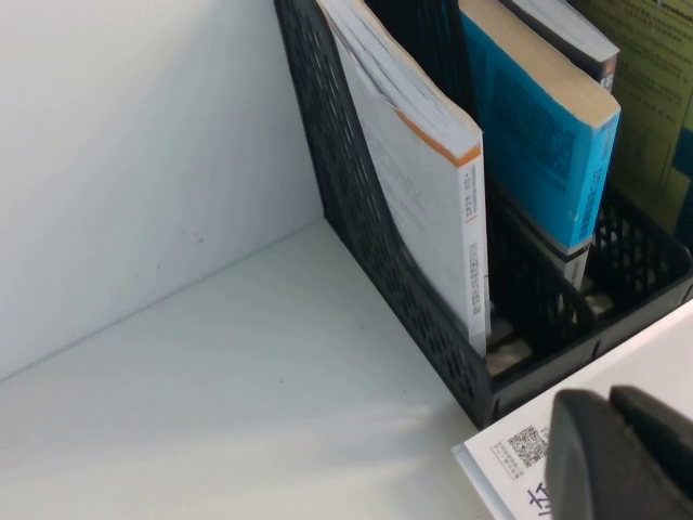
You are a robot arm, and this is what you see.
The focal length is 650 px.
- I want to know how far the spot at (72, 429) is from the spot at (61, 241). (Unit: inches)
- 6.4 inches
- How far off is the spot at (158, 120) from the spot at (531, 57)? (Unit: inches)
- 9.9 inches
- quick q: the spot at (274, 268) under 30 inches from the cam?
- yes
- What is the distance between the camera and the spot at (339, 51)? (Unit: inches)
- 13.8 inches
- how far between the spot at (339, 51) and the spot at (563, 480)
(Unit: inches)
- 11.4 inches
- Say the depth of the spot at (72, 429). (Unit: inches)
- 21.4 inches
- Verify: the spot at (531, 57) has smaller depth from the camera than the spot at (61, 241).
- yes
